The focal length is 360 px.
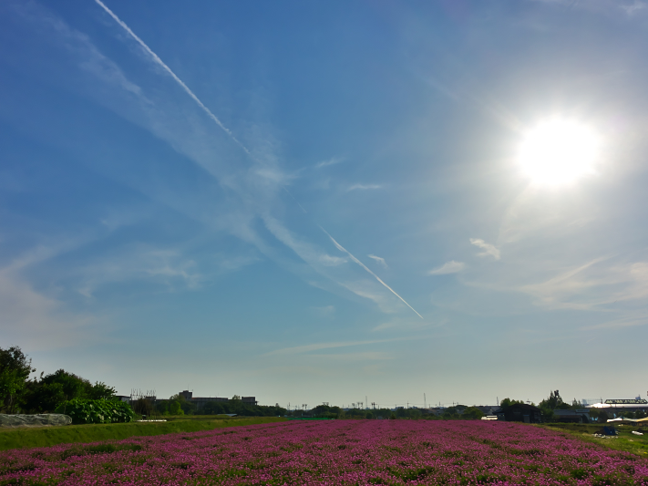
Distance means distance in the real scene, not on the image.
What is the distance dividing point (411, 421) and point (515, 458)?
53762 millimetres

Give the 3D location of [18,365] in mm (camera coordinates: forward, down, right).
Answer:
(50637, 16954, -42541)

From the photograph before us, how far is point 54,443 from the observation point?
27.1 m

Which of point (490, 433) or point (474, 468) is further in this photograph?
point (490, 433)

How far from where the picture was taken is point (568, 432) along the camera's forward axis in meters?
43.2

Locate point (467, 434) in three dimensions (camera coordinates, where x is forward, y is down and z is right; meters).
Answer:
(36.35, 19.07, 14.31)

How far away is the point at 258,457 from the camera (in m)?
20.1

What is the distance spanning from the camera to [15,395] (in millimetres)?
46081

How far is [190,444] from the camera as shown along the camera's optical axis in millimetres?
26619

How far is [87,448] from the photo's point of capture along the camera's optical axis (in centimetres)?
2186

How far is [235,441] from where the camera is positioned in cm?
2930

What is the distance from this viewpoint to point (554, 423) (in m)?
75.7

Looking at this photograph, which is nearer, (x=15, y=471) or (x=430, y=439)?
(x=15, y=471)

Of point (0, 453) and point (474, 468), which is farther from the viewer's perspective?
point (0, 453)

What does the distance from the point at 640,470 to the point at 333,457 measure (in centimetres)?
1369

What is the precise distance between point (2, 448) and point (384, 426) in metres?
43.4

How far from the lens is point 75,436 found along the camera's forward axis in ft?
97.2

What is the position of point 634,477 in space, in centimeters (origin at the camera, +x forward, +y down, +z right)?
(1412, 906, 1206)

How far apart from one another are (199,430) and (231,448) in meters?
23.5

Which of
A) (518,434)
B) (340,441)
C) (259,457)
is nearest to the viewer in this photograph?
(259,457)

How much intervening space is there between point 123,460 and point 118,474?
3.82 meters

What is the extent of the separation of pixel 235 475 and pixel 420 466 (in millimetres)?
8460

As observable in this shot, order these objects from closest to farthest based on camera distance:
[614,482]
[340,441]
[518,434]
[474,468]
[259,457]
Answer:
[614,482]
[474,468]
[259,457]
[340,441]
[518,434]
